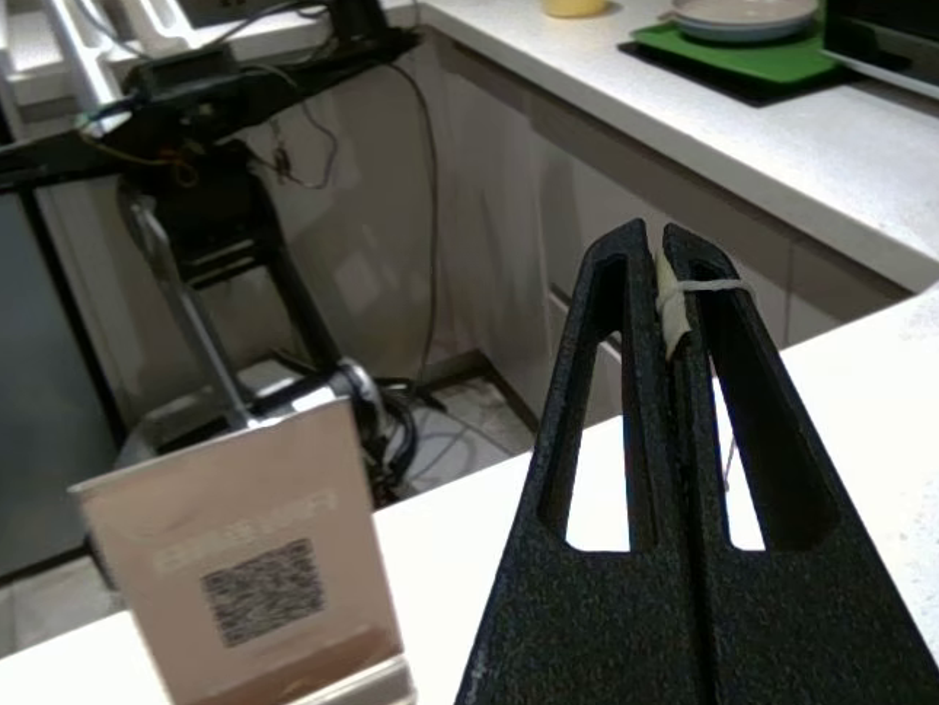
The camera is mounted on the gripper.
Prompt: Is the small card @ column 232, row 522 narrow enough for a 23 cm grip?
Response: Yes

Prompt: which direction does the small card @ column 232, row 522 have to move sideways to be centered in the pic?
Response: right

